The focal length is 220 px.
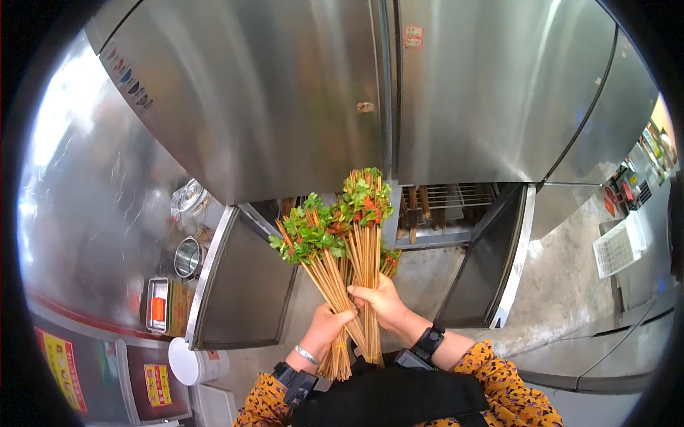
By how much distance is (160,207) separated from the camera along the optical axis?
132.7 cm

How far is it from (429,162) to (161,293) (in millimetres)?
1911

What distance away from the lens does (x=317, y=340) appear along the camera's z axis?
0.342m

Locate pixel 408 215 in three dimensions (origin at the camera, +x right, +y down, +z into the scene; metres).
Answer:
(0.333, -0.061, 1.272)

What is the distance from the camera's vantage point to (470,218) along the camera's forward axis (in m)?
1.235

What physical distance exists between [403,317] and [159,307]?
1.615 metres

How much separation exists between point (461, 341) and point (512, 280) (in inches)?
12.84

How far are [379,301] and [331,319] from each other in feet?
0.300

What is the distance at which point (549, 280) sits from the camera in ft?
3.726

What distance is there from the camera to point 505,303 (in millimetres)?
462

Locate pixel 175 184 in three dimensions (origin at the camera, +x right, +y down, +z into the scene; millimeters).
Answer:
(-1546, -360, 1425)

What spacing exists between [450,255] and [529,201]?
34.78 inches

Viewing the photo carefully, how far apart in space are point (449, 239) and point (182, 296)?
6.238ft

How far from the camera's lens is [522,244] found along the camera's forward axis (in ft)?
1.714

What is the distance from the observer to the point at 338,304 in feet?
1.299

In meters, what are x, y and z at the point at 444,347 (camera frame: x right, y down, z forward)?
(0.152, 0.199, 0.297)

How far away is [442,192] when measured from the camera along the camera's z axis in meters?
1.113

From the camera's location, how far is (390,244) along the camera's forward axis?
112.6 cm
